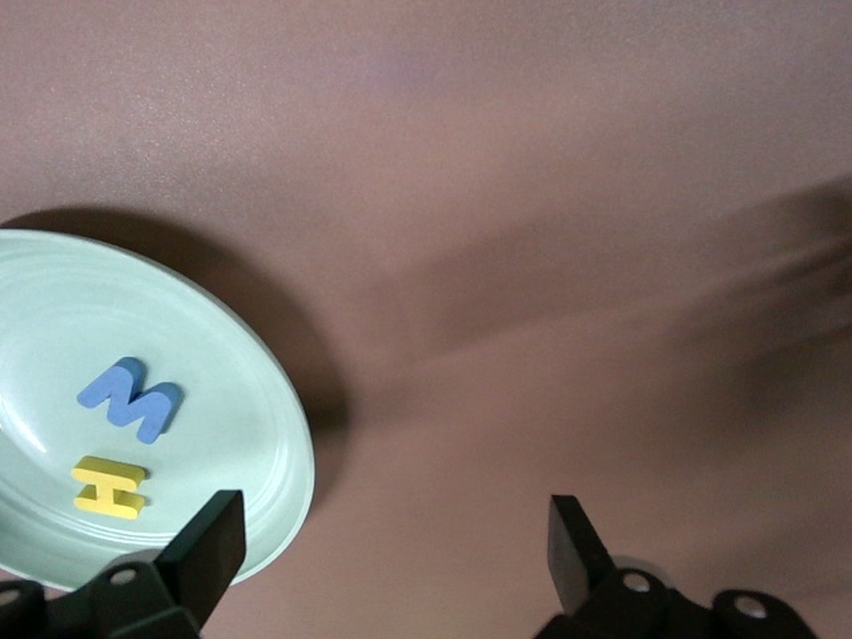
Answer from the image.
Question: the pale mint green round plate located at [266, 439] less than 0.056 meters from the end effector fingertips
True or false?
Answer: false

